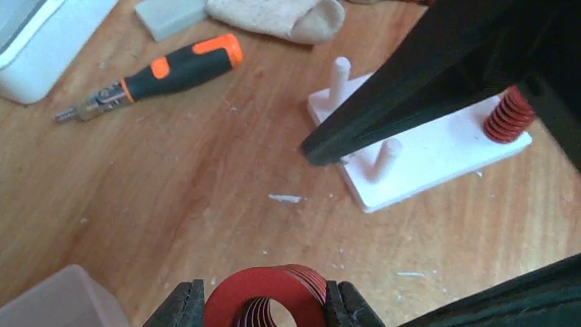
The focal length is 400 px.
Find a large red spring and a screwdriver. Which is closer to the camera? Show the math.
Large red spring: at (514, 115), depth ≈ 30.5 cm
Screwdriver: at (196, 64), depth ≈ 37.3 cm
Comparison: 30.5 < 37.3
Closer to the camera: large red spring
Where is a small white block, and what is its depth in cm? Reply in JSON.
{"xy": [446, 148], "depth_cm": 33.6}
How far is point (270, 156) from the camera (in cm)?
36.0
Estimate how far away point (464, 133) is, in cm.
34.2
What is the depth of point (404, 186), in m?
0.324
